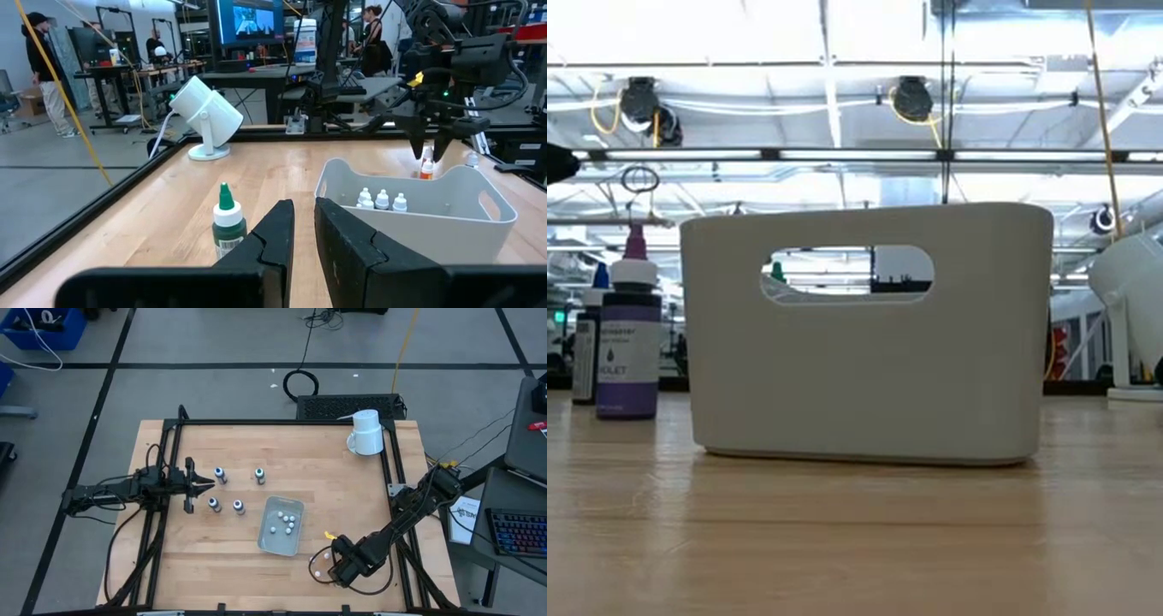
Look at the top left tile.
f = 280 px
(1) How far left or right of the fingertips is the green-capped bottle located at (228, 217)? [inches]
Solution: left by 2.2
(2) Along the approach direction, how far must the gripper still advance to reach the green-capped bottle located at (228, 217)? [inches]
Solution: 5.0
